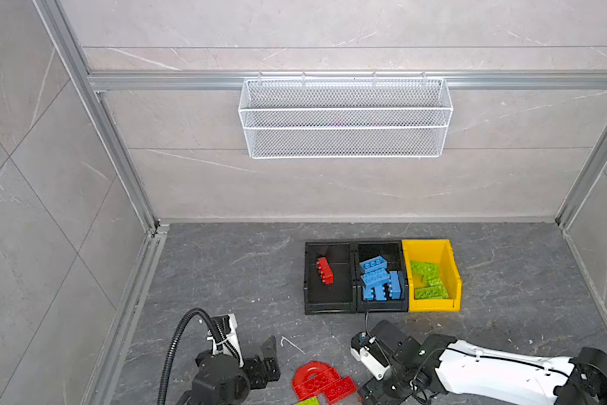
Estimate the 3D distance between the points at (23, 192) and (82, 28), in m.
0.357
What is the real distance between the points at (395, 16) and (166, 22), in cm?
45.2
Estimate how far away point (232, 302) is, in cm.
106.1
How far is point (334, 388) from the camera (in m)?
0.902
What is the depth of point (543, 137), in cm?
106.7
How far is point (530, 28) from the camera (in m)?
0.875
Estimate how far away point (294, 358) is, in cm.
96.4
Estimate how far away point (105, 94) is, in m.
0.962
